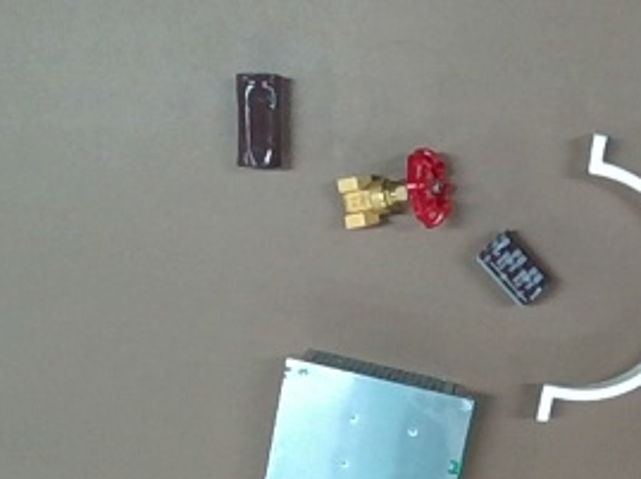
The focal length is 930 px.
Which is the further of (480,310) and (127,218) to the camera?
(127,218)

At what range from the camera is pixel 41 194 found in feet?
2.30

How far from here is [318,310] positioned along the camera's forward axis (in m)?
0.67

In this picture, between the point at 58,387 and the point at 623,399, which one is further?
the point at 58,387

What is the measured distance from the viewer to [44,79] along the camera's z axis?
0.69 m

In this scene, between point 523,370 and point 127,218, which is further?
point 127,218

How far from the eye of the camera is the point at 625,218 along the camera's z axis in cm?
61.3

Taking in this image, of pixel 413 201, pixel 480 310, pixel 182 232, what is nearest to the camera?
pixel 413 201

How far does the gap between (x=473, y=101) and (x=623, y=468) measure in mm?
281

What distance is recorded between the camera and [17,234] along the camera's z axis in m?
0.71

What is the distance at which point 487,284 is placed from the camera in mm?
638

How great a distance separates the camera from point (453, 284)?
643mm

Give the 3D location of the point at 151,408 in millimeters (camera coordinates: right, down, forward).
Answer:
(-121, 125, 700)

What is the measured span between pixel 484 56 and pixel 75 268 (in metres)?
0.33

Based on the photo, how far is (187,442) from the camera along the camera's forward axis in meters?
0.70

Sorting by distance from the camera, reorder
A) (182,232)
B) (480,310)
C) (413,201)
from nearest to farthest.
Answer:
(413,201) < (480,310) < (182,232)

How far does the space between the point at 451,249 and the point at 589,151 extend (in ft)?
0.38

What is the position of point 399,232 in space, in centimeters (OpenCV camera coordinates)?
(5.6, -0.5, 64.8)

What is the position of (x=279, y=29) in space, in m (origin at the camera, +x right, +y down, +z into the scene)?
(-0.024, -0.141, 0.652)

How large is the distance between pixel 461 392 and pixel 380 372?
0.06 meters

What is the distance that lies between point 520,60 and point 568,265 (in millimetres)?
143

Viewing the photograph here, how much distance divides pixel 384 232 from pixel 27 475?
0.33 metres

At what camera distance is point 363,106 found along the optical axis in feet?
2.12
